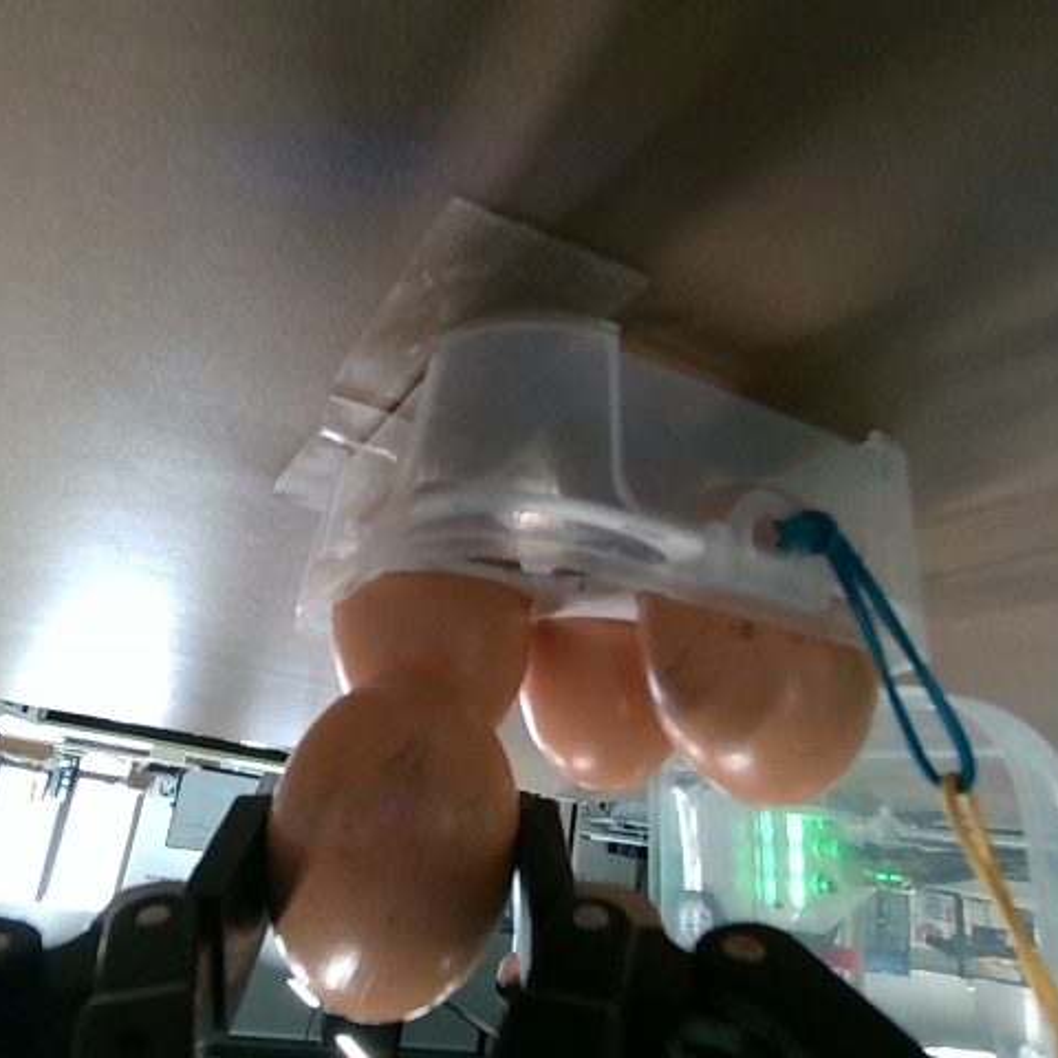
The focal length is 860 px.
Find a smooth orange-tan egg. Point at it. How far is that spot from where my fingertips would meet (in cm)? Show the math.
Where the fingertips would meet: pixel (399, 843), depth: about 16.4 cm
Smooth orange-tan egg: pixel (589, 710), depth: about 18.0 cm
Ahead = object depth - fingertip depth = 18.0 - 16.4 = 1.6 cm
Right of the fingertips: about 3.9 cm
Down from the fingertips: about -2.2 cm
Straight-line distance = sqrt(ahead^2 + right^2 + down^2) = sqrt(1.6^2 + 3.9^2 + (-2.2)^2) = 4.8 cm
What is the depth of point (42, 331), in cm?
16.0
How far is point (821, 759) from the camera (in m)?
0.14
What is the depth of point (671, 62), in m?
0.09
